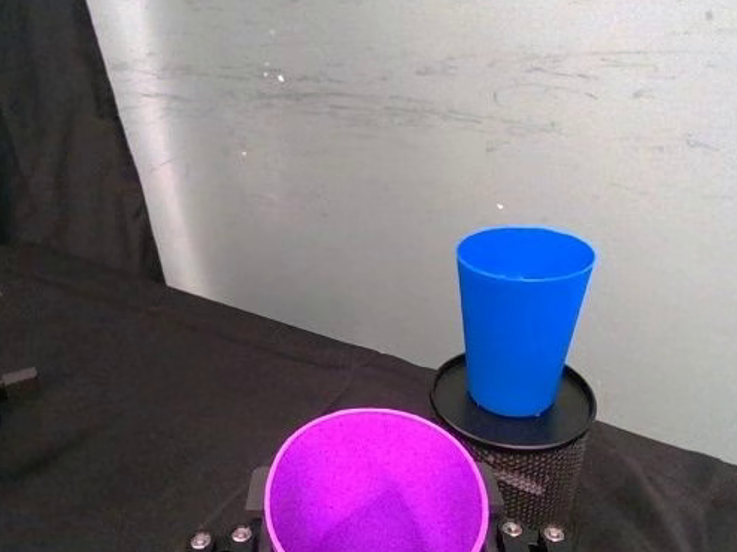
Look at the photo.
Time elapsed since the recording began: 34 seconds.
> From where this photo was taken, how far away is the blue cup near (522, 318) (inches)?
10.4 inches
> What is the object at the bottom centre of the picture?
It is a purple cup.
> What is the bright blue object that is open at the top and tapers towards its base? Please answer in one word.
Cup.
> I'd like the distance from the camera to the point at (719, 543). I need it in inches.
13.4 inches
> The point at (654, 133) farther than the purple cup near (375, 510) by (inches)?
17.3 inches
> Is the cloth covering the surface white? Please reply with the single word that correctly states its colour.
Black.
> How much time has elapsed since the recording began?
34 seconds have elapsed since the recording began.
